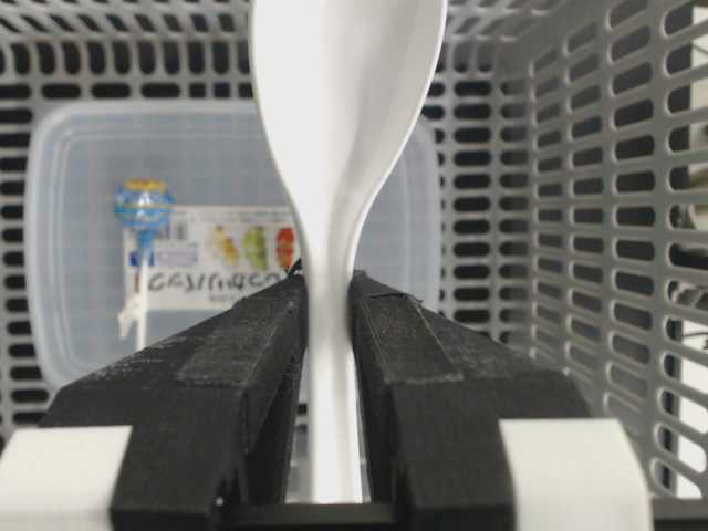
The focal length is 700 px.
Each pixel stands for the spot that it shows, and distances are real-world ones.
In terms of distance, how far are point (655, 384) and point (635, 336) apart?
0.076 feet

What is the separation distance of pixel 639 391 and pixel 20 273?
333mm

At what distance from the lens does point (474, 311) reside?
451 millimetres

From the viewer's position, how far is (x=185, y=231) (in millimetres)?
356

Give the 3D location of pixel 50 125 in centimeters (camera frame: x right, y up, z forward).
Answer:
(-14.4, 6.7, 34.7)

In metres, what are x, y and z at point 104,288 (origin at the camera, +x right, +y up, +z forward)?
(-0.119, -0.014, 0.355)

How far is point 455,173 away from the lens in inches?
17.23

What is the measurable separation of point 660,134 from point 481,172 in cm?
15.2

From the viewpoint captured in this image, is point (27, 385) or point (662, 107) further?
point (27, 385)

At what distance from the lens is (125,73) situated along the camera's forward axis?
1.372 feet

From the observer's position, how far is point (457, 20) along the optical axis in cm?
39.0

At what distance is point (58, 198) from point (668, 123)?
0.283 m

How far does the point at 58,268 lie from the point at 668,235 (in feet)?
0.933

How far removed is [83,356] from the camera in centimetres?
35.5

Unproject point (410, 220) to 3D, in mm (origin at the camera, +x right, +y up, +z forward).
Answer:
(36, 21, 365)

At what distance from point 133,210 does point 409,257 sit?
0.459 feet

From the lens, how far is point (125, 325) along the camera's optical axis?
1.138 ft

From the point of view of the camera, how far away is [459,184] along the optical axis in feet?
1.459

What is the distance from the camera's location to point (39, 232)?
0.344m
